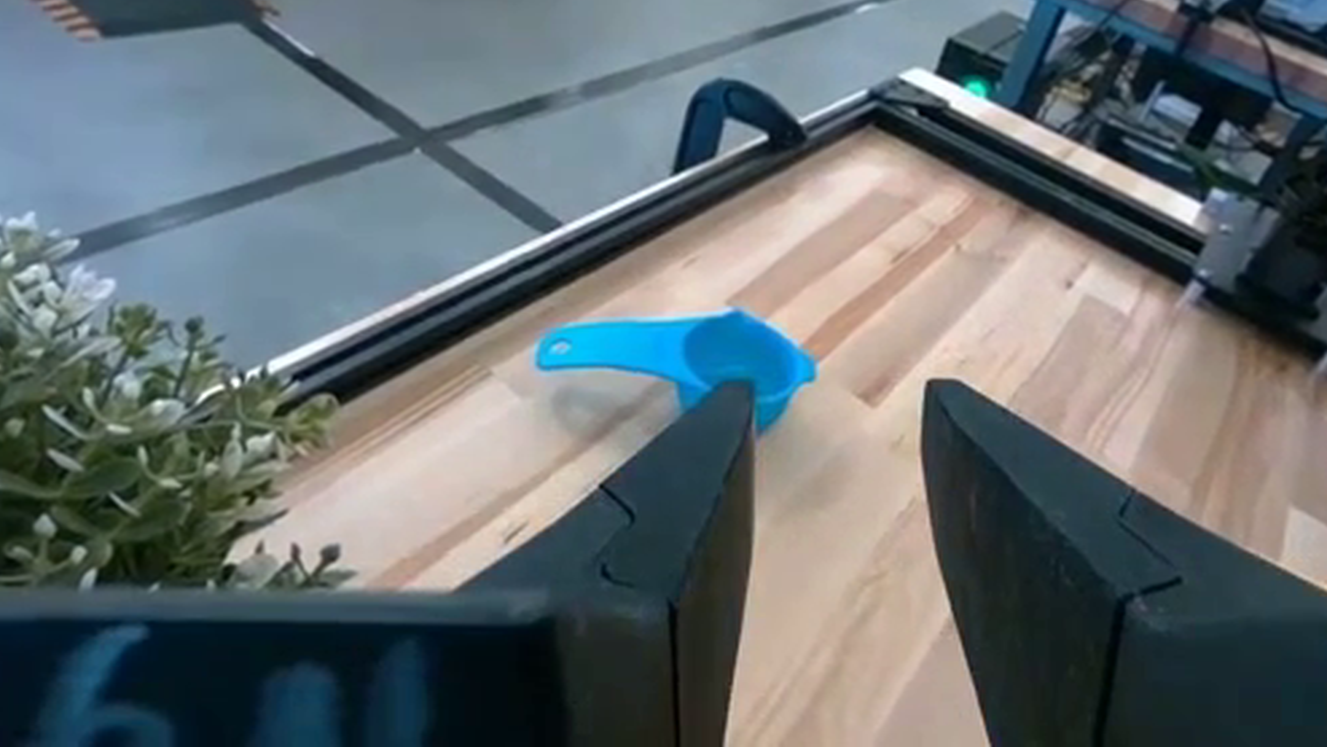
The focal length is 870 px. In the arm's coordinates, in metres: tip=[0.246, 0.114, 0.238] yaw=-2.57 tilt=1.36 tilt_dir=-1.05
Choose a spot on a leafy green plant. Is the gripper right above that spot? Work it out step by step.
Leafy green plant: at (100, 450)
Where the gripper would land: below the picture
Error right in the picture: about -0.112 m
Error up in the picture: about 0.021 m
Picture right, in the arm's axes = (cos(yaw), sin(yaw)) = (cos(-2.57), sin(-2.57)) = (-0.841, -0.541)
Picture up, in the arm's axes = (-sin(yaw), cos(yaw)) = (0.541, -0.841)
Move = error right * picture right + error up * picture up = -0.112 * (-0.841, -0.541) + 0.021 * (0.541, -0.841) = (0.106, 0.043) m
Target = tip + move = (0.246, 0.114) + (0.106, 0.043) = (0.352, 0.157) m
Distance to move = sqrt(0.106^2 + 0.043^2) = 0.114 m
Lined up (within 0.02 m)? 0.114 >= 0.02, so no
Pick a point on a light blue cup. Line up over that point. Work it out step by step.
Light blue cup: at (702, 353)
Where the gripper would land: below the picture
Error right in the picture: about 0.001 m
Error up in the picture: about 0.277 m
Picture right, in the arm's axes = (cos(yaw), sin(yaw)) = (cos(-2.57), sin(-2.57)) = (-0.841, -0.541)
Picture up, in the arm's axes = (-sin(yaw), cos(yaw)) = (0.541, -0.841)
Move = error right * picture right + error up * picture up = 0.001 * (-0.841, -0.541) + 0.277 * (0.541, -0.841) = (0.149, -0.233) m
Target = tip + move = (0.246, 0.114) + (0.149, -0.233) = (0.395, -0.119) m
Distance to move = sqrt(0.149^2 + (-0.233)^2) = 0.277 m
Lined up before moving (within 0.02 m)? 0.277 >= 0.02, so no
